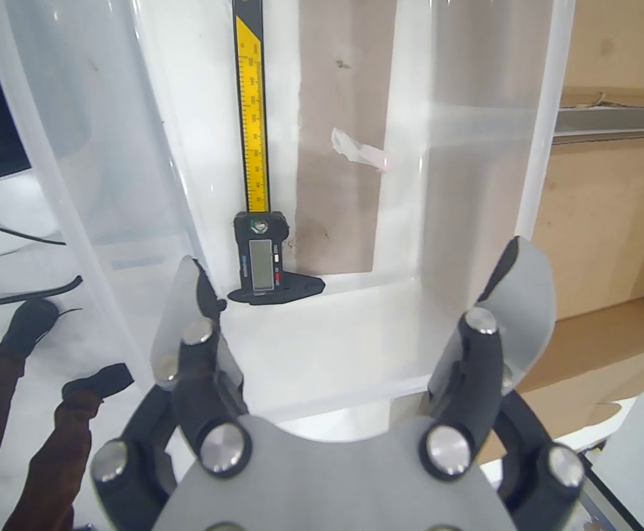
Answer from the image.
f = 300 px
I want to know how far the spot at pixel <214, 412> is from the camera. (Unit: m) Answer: 0.07
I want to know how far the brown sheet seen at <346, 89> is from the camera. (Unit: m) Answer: 0.18
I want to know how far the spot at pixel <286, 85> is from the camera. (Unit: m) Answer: 0.17
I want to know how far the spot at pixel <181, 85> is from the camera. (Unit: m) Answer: 0.17
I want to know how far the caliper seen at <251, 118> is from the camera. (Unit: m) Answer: 0.17
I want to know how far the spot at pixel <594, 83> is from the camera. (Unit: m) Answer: 0.20
